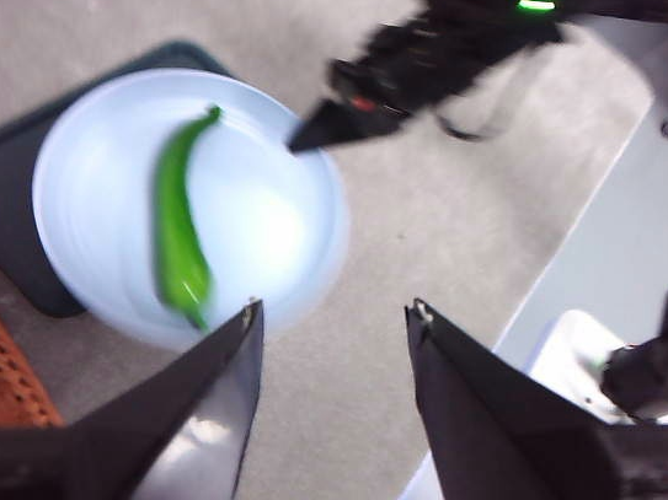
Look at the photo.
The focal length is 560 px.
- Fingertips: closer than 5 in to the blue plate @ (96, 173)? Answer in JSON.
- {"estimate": false}
